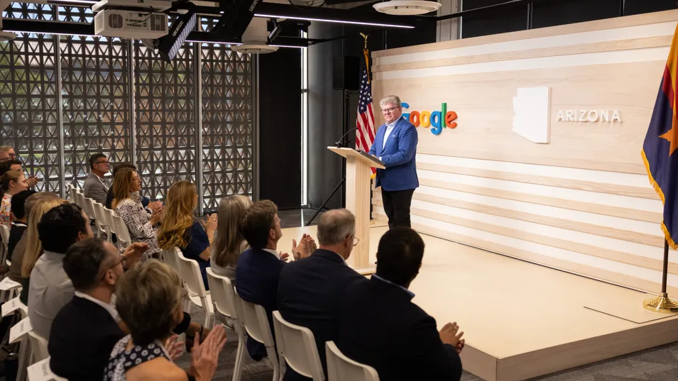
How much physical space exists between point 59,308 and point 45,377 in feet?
1.86

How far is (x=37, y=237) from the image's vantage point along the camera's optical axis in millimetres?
3901

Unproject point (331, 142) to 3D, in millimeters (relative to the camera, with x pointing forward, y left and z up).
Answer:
(11795, 126, 846)

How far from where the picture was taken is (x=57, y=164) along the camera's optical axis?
10631 millimetres

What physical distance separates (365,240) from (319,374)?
3.74 metres

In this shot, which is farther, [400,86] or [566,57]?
[400,86]

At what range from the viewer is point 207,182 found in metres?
11.9

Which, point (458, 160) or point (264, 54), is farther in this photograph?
point (264, 54)

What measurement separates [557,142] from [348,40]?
200 inches

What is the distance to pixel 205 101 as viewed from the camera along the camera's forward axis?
11.6 meters

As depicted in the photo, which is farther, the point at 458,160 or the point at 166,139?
the point at 166,139

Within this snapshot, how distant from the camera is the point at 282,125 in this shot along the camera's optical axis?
40.6 feet

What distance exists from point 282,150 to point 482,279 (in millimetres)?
6423

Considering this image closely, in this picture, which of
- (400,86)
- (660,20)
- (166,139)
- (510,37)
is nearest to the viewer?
(660,20)

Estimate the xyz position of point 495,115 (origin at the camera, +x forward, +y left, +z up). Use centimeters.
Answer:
(787, -182, 87)

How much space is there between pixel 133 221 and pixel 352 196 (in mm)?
2093

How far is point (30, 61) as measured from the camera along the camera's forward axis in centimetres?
1025

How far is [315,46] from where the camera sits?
12269 mm

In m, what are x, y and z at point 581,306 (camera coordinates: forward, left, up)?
(5.78, -2.08, -1.00)

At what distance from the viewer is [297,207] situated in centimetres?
1265

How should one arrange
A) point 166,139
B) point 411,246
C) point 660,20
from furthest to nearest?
1. point 166,139
2. point 660,20
3. point 411,246

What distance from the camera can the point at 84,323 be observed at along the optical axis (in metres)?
2.60

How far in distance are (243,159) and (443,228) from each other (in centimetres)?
461
